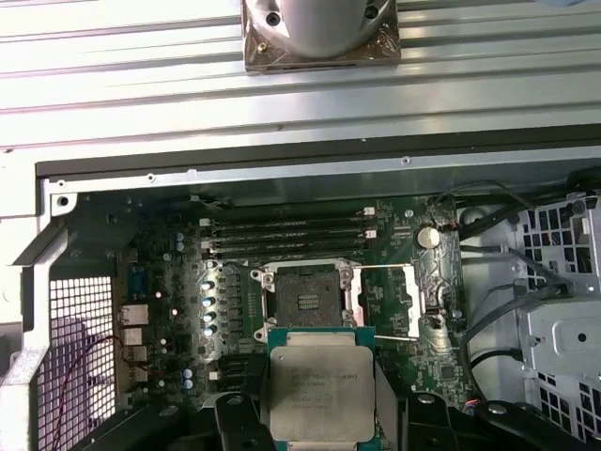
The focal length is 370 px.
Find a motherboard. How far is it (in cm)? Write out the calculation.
Pixel: (218, 276)
Endpoints: (121, 313), (463, 301)
Apparent size = sqrt((463 - 121)^2 + (313 - 301)^2) = 342 px
True size ≈ 30.2 cm
Distance = focal length * true size / apparent size = 370 * 30.2 / 342 = 32.7 cm
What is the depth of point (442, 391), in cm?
33.3
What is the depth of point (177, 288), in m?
0.34
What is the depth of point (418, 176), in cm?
26.0
